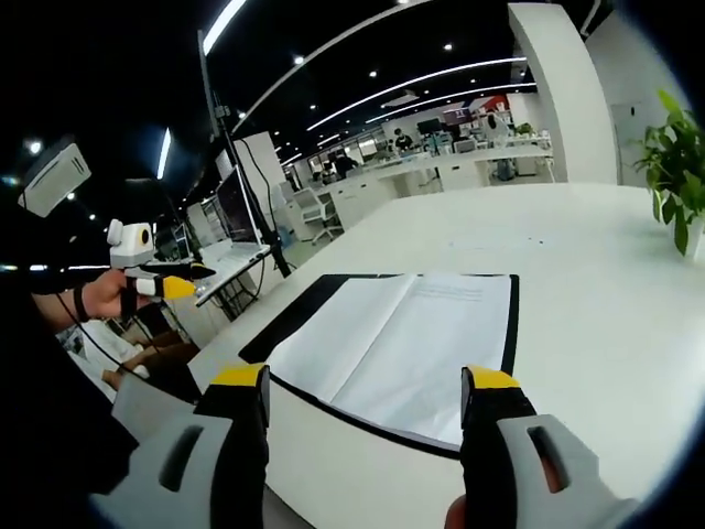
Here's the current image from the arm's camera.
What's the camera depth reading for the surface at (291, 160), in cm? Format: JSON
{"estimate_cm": 513.9}
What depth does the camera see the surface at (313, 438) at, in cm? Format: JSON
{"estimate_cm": 22.6}
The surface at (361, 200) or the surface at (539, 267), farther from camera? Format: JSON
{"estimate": "surface at (361, 200)"}
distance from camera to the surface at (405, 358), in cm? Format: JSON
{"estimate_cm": 28.7}
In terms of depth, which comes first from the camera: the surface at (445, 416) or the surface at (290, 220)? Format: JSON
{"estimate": "surface at (445, 416)"}
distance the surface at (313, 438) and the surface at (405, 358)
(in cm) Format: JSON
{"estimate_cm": 15.9}
